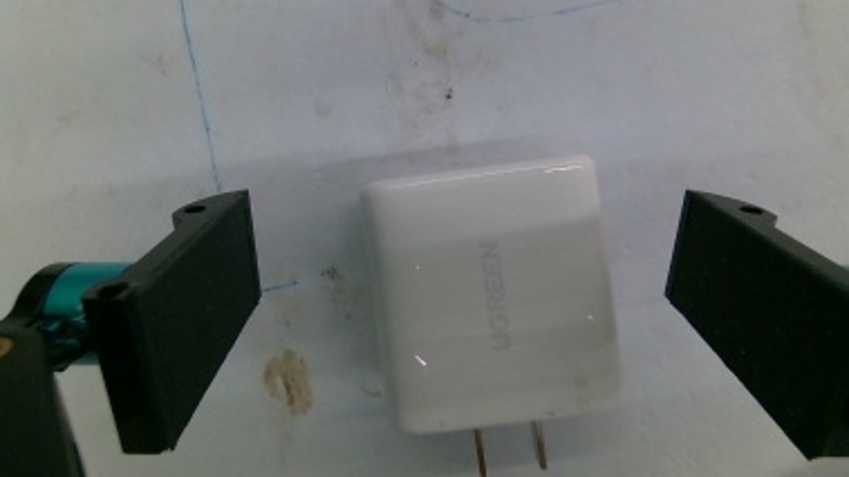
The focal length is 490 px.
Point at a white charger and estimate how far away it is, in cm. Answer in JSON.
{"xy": [493, 296], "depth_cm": 9.3}
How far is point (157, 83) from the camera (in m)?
0.122
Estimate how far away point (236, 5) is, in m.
0.122
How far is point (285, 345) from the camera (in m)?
0.121
